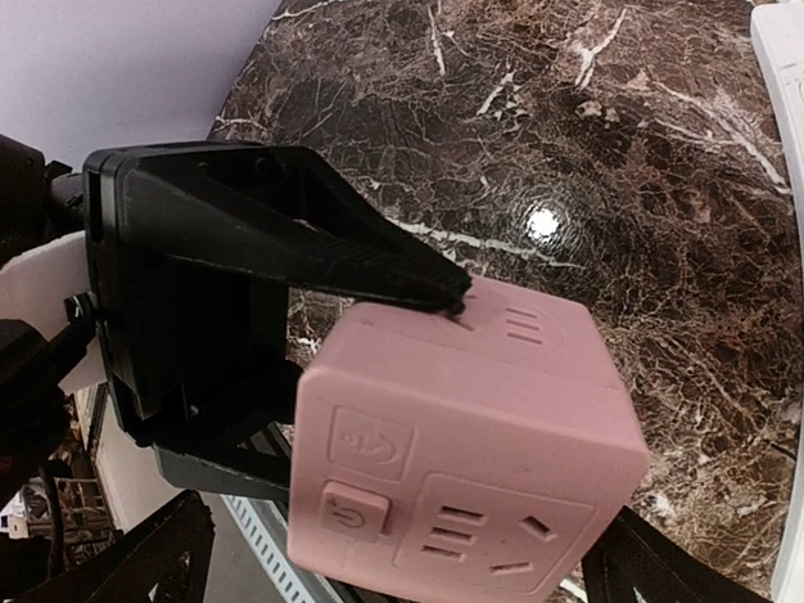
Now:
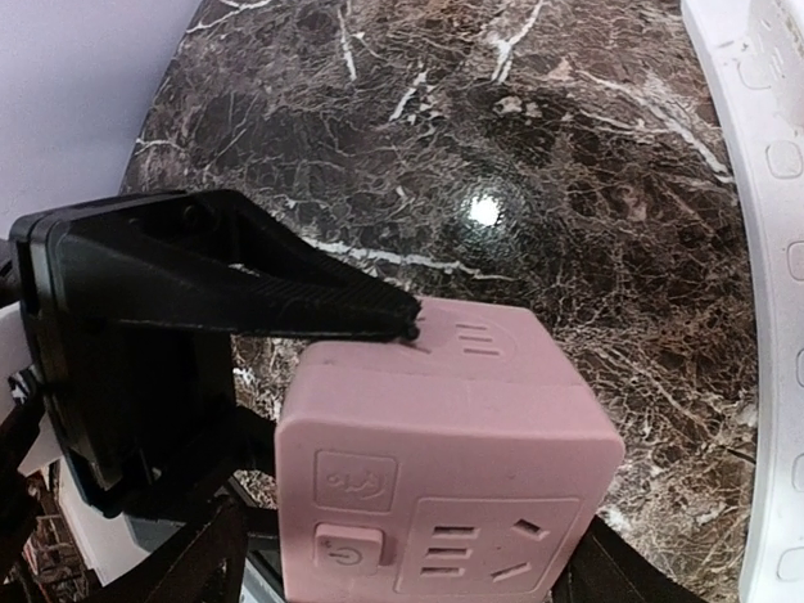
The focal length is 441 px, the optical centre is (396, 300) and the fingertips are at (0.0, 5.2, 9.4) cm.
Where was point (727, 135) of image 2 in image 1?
[787, 150]
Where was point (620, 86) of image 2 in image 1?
[692, 99]
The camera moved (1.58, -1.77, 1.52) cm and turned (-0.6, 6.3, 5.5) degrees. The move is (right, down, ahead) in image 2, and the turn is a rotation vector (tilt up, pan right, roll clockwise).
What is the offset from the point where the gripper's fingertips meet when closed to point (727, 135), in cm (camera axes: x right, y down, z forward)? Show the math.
In image 1: (787, 150)
Lens distortion: too large to triangulate
Depth ≈ 15.2 cm
Right of the camera ≈ 15.1 cm
Down from the camera ≈ -7.5 cm
Offset = (right, down, depth) − fingertips = (15.1, -7.5, 15.2) − (0.0, 5.2, 9.4) = (15.1, -12.7, 5.8) cm
If I closed now, would that point be between the fingertips? no
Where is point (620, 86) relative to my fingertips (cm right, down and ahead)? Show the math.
In image 1: (692, 99)
Lens distortion: too large to triangulate
Depth ≈ 19.1 cm
Right of the camera ≈ 11.7 cm
Down from the camera ≈ -11.2 cm
Offset = (right, down, depth) − fingertips = (11.7, -11.2, 19.1) − (0.0, 5.2, 9.4) = (11.7, -16.4, 9.7) cm
If I closed now, would that point be between the fingertips? no
